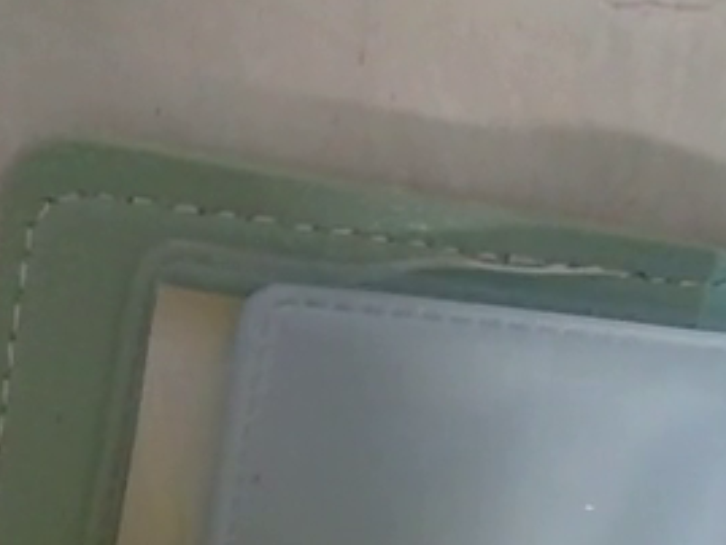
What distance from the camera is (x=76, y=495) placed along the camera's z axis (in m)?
0.081

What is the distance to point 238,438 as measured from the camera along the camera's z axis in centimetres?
8.4

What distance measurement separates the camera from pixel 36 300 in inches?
3.05

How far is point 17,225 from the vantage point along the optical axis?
3.04 inches

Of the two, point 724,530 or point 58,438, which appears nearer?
point 58,438

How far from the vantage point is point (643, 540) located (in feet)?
0.321

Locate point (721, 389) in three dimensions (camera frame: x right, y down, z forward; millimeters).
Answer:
(32, 11, 99)

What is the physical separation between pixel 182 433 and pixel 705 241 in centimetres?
5.1

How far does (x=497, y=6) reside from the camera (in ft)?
0.291

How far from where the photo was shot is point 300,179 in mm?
84

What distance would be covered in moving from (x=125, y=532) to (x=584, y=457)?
0.040 metres

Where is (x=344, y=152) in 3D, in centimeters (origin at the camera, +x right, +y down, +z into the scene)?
(-0.2, -0.9, 8.7)

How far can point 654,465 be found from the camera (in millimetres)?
97

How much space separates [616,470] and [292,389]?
3.1cm

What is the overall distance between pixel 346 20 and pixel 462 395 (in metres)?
0.031

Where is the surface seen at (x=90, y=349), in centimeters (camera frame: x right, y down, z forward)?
(-2.1, 0.6, 7.9)

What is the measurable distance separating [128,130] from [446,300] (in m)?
0.029

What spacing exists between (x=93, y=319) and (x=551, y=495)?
4.3 centimetres

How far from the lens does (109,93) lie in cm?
7.8
